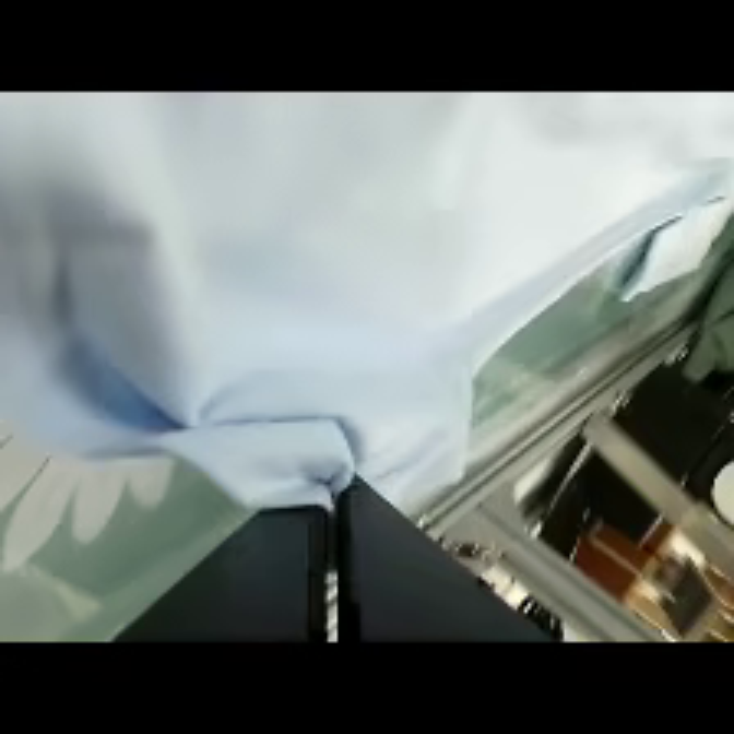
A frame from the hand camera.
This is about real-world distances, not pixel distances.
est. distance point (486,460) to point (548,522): 23 cm.
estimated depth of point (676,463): 62 cm.
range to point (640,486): 62 cm.
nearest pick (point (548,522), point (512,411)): Point (512,411).
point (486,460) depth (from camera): 48 cm.
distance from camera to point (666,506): 61 cm.
